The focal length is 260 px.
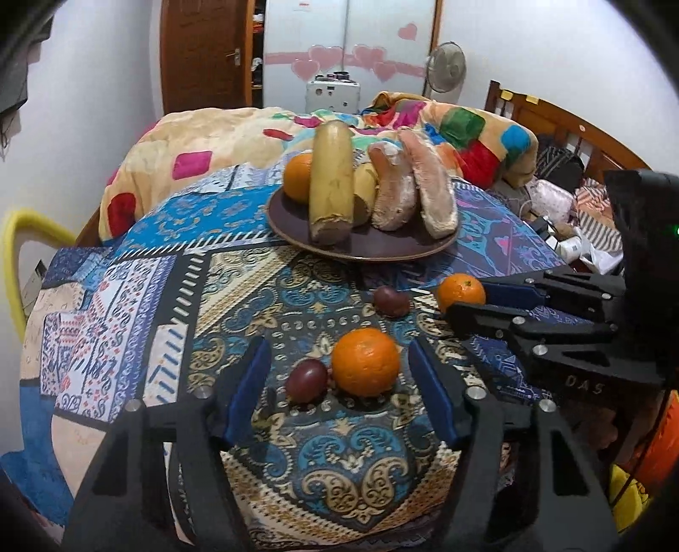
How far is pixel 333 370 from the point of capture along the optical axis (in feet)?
0.41

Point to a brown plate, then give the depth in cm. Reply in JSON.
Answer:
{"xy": [364, 247], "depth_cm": 21.9}

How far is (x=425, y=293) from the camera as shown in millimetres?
191

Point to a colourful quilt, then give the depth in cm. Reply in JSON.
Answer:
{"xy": [462, 127], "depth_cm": 63.3}

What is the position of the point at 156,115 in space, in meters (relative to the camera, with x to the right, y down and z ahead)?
(-1.824, -1.572, 1.737)

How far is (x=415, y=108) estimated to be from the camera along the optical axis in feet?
2.58

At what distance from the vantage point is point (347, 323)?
0.17m

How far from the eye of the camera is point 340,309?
6.97 inches

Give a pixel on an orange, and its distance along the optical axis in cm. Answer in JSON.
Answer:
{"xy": [297, 175], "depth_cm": 23.8}

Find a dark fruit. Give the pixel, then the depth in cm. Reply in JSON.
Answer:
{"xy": [305, 380], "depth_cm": 12.1}

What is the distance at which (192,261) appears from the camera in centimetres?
20.6

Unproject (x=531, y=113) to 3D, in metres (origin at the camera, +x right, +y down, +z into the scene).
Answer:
(1.085, -0.911, 0.962)

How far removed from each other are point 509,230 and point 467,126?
541 mm

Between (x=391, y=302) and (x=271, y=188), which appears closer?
(x=391, y=302)

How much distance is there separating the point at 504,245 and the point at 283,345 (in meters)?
0.25

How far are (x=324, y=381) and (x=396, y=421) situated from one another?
0.142 ft

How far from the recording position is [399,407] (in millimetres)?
124

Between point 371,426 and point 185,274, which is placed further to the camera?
point 185,274

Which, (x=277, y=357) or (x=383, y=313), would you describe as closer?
(x=277, y=357)

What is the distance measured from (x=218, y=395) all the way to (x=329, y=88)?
182.0 cm

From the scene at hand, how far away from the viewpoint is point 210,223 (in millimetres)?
249
